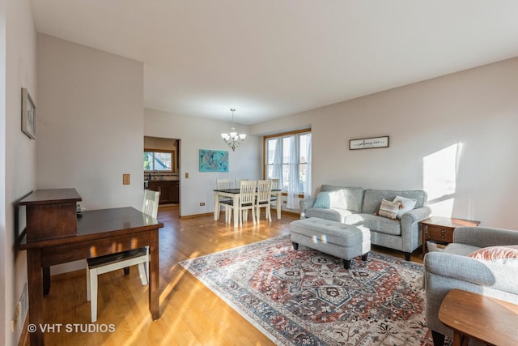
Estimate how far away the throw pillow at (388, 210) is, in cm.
344.5
